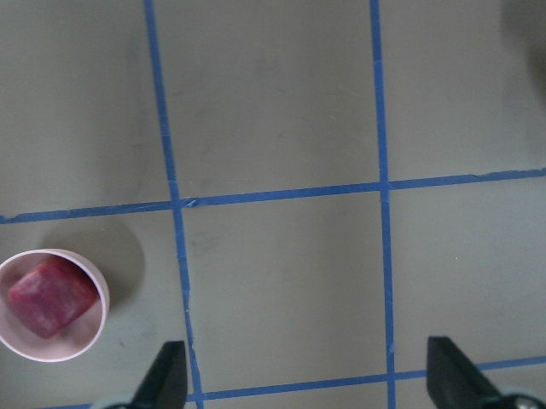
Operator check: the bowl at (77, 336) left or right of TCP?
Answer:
left
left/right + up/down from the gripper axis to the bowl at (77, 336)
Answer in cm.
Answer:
22.3cm to the left; 10.8cm down
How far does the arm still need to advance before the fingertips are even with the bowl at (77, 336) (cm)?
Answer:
24.6cm
